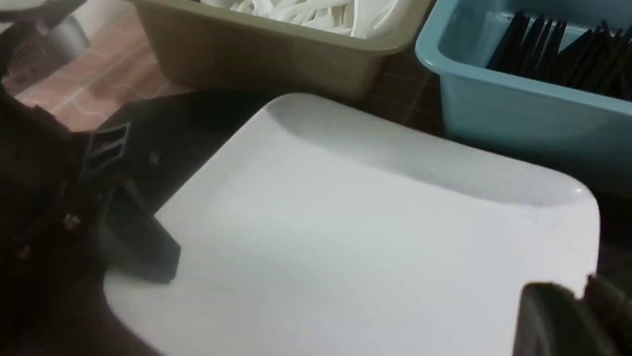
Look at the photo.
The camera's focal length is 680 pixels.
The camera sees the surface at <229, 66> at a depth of 515 mm.
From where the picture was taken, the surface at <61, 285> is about 399 mm away.
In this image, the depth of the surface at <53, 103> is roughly 529 mm.
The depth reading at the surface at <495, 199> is 451 mm.
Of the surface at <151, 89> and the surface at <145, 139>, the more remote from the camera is the surface at <151, 89>.
